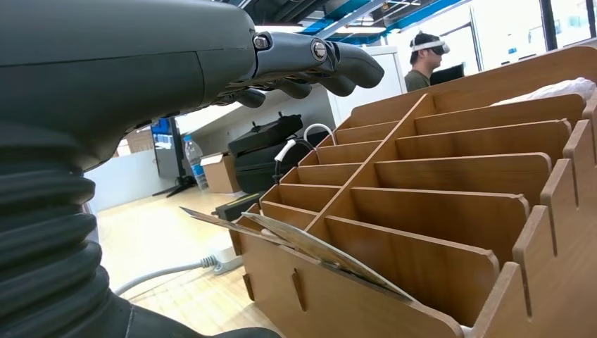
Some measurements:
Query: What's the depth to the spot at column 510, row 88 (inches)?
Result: It's about 7.6 inches away.
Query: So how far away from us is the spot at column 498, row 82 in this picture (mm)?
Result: Maybe 199 millimetres.
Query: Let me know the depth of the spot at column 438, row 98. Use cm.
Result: The depth is 23.5 centimetres.
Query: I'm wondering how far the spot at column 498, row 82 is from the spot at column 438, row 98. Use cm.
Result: Around 4.3 centimetres.
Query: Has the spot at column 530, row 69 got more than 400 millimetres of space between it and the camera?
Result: No
